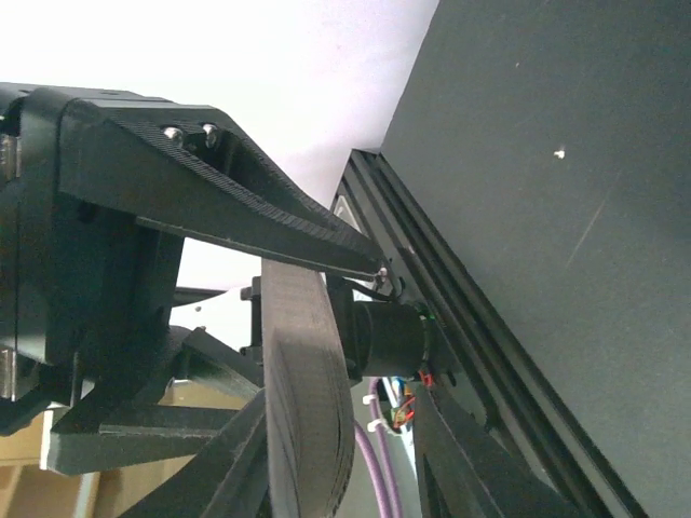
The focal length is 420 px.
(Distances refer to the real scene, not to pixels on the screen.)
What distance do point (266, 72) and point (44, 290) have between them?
17.91 inches

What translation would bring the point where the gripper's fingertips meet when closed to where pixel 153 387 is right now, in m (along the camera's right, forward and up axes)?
(-0.067, 0.048, -0.010)

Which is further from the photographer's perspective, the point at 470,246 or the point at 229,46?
the point at 229,46

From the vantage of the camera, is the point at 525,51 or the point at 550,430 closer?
the point at 550,430

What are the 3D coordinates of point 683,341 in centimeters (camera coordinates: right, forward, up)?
(15.6, 19.0, -3.7)

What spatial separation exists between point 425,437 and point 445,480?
0.59 inches

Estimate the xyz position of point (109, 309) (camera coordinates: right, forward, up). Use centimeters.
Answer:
(-7.2, 13.0, -1.5)

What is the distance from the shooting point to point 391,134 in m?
0.49

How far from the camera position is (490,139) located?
331 mm

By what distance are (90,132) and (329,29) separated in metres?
0.46

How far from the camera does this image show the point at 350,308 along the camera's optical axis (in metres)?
0.33

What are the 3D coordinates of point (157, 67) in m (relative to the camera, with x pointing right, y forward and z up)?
(-0.204, 0.464, 0.214)

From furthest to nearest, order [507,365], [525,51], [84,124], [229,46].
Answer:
[229,46], [525,51], [507,365], [84,124]

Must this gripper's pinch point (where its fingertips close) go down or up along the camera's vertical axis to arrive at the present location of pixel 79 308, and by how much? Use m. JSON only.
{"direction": "up", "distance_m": 0.020}

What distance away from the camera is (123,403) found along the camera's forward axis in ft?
0.43

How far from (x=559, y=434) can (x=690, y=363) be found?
8.4cm

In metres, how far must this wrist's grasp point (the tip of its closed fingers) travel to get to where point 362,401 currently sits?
0.40

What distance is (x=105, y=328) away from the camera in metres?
0.13

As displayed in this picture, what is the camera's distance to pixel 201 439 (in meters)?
0.13

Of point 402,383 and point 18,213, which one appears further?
point 402,383

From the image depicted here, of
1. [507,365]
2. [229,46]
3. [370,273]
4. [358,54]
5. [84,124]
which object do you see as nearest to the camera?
[84,124]

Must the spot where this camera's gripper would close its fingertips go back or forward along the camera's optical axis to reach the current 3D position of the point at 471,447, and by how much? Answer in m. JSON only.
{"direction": "back", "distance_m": 0.033}

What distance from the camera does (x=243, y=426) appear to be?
70 millimetres

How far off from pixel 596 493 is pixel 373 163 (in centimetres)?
40.9

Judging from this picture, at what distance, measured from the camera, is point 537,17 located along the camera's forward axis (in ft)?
0.98

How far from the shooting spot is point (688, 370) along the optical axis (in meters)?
0.19

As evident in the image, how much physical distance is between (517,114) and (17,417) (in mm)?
326
